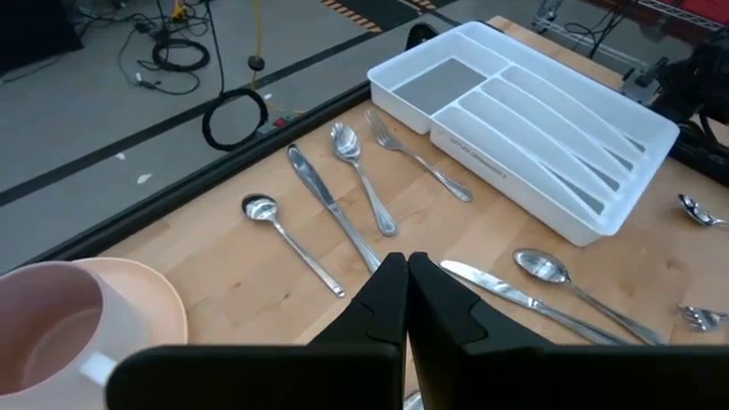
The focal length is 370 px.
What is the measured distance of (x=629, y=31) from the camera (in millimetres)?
2337

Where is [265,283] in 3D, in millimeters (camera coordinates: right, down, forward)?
(-104, 76, 378)

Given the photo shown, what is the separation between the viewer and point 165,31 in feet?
6.780

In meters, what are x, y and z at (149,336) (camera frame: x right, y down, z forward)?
(-0.195, 0.115, 0.328)

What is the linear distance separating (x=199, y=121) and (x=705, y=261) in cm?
181.8

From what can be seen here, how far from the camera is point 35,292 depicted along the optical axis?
0.286 meters

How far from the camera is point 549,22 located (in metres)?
2.254

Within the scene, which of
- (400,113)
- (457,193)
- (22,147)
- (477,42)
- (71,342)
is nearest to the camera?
(71,342)

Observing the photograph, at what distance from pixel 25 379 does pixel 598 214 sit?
2.033 ft

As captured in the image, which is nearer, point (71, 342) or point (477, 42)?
point (71, 342)

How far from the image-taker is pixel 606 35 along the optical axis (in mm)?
2218

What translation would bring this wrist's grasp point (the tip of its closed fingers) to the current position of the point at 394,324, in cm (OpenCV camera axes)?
(-0.5, 0.1, -4.4)

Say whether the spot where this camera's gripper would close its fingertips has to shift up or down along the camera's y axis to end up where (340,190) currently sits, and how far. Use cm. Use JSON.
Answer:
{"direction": "up", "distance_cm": 4.2}

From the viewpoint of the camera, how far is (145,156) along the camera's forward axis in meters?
1.567

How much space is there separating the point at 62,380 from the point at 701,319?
1.943 feet

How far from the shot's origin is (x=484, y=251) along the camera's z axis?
1.419ft

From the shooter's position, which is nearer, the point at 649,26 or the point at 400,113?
the point at 400,113

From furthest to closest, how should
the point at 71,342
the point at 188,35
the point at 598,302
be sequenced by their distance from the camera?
1. the point at 188,35
2. the point at 598,302
3. the point at 71,342

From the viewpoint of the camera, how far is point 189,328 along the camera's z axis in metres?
0.342

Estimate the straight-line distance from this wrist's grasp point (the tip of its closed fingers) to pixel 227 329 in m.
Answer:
0.292

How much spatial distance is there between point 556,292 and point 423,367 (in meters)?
0.388

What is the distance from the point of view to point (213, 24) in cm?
219.4

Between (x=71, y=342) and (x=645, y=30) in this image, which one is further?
(x=645, y=30)

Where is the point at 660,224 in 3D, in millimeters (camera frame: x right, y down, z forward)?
(392, 22, 489)

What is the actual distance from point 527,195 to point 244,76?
185.3 centimetres

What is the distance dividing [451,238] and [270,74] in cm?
182.0

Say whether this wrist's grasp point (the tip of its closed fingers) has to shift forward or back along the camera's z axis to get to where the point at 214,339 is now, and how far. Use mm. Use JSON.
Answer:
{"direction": "forward", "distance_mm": 230}
